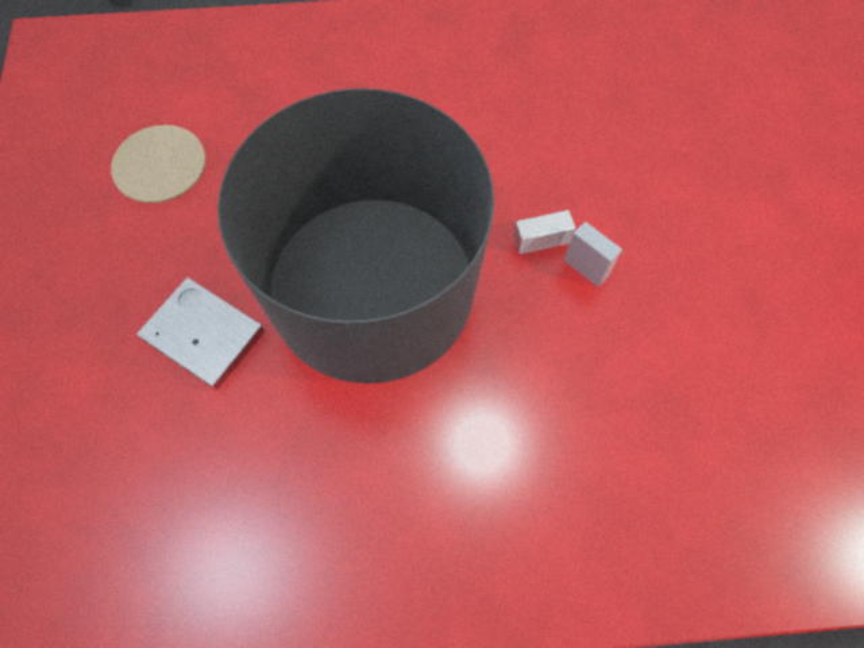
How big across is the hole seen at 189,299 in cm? 2.4
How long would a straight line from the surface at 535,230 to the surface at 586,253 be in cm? 5.7
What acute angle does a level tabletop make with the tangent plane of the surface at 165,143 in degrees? 0
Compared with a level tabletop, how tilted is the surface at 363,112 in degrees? 88
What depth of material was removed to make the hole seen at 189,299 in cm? 0.5
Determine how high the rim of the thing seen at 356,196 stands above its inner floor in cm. 16.1
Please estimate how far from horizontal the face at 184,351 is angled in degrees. 0
